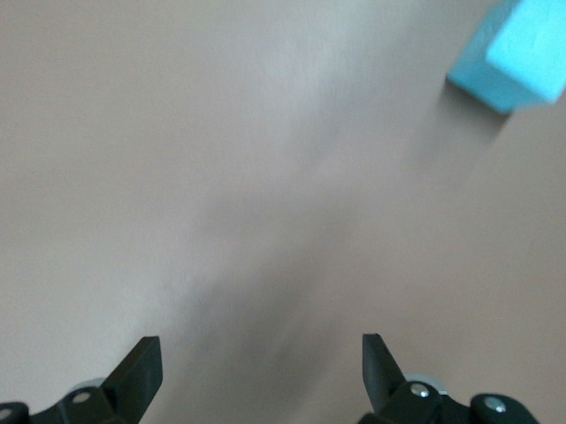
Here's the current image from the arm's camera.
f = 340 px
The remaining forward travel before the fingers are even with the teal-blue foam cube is 93 mm.
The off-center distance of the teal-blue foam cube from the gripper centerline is 172 mm right.
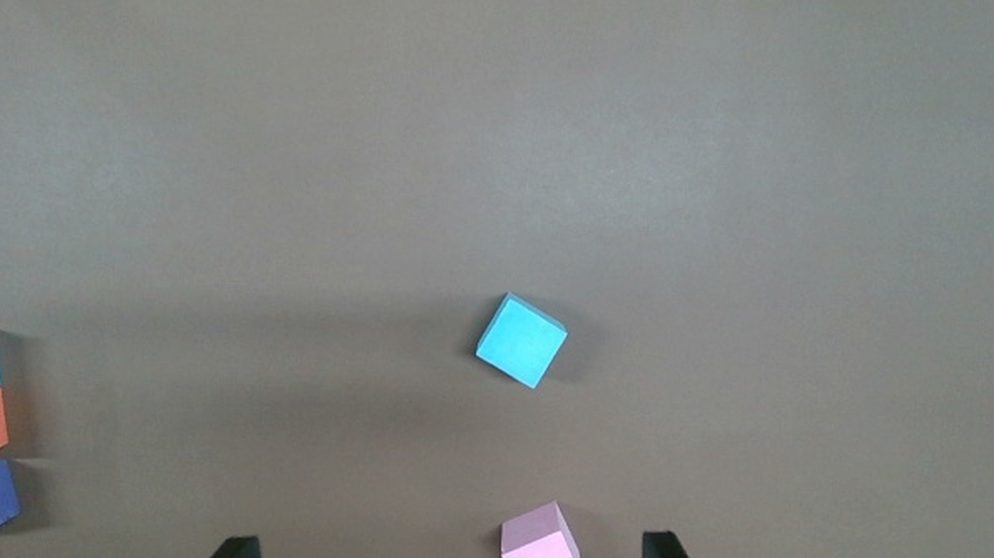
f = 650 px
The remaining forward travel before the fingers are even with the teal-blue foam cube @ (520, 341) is 405 mm.
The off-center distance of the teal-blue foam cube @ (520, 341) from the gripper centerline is 35 mm right.
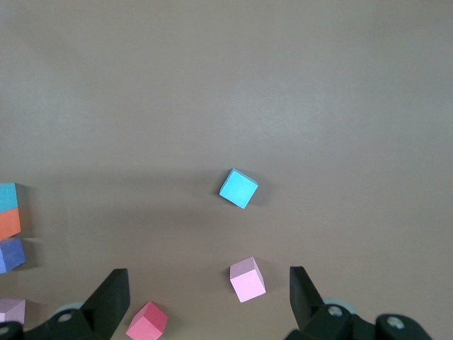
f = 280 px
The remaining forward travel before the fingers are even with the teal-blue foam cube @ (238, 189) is 406 mm.
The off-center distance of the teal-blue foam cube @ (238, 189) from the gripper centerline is 35 mm right.
